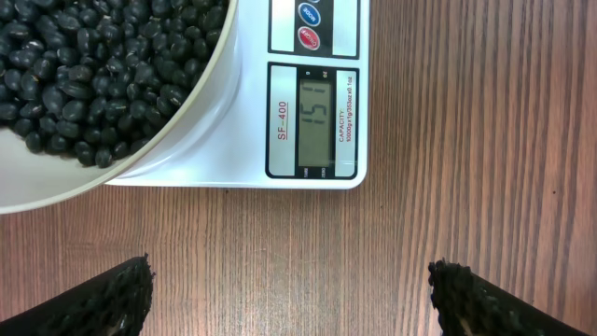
Is the beans seen at 93,65 positioned to the left or right of the gripper in this frame? Tell me briefly.

Looks like left.

Is the lit scale display seen at 315,117 positioned to the left or right of the gripper in this frame? Tell me briefly.

Looks like right.

Which one, up or down in the camera frame, makes the tool point straight at the lit scale display seen at 315,117? Answer in a sentence.

The answer is up.

Measured only along the gripper's pointing direction, how far away from the fingertips is the beans seen at 93,65 in cm? Tell me briefly.

Close to 7.8 cm.

